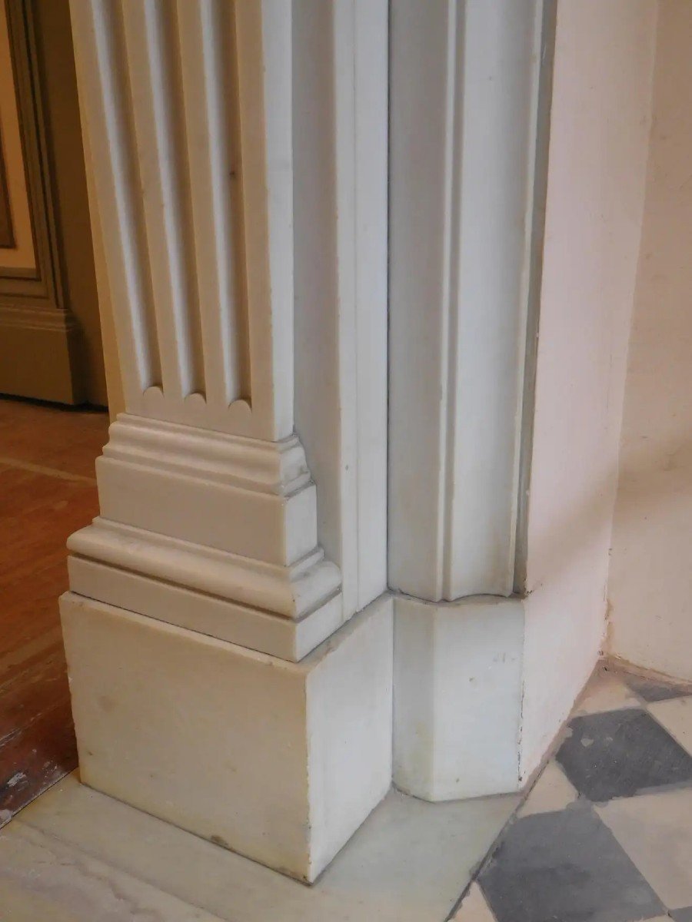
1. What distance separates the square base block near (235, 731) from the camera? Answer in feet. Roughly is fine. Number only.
4
